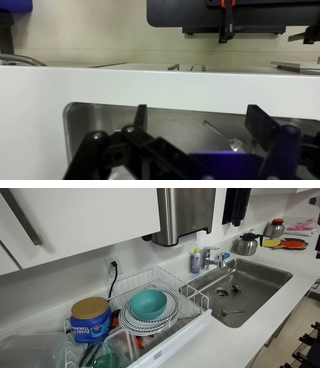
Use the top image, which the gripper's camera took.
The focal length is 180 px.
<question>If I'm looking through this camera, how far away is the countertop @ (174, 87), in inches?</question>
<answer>18.6 inches</answer>
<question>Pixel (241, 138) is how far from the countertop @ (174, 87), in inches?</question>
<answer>12.8 inches</answer>
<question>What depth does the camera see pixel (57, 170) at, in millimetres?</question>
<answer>602 millimetres</answer>
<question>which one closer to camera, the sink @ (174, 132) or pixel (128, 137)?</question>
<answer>pixel (128, 137)</answer>
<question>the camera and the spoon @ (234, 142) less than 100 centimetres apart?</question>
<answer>yes</answer>
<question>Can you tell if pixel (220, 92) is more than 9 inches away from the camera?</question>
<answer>yes</answer>
